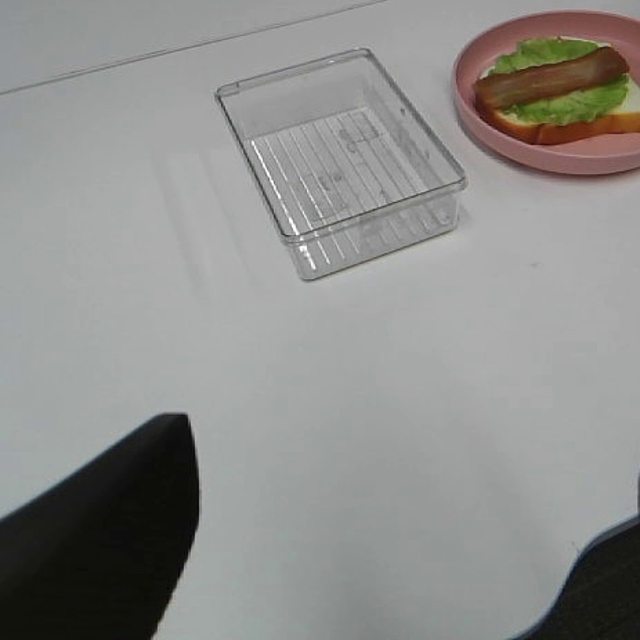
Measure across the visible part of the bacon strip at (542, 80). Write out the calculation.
True size ≈ 12.6 cm
Edges: (478, 96), (624, 60)
Apparent size = √((624 − 478)² + (96 − 60)²) = 150 px
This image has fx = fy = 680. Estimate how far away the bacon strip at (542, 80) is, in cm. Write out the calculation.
Depth = focal length × true size ÷ apparent size = 680 × 12.6 ÷ 150 = 57.1 cm
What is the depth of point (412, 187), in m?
0.534
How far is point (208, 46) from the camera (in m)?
0.677
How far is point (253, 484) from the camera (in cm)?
37.8
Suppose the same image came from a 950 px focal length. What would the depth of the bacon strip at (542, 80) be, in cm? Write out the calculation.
Depth = focal length × true size ÷ apparent size = 950 × 12.6 ÷ 150 = 79.8 cm
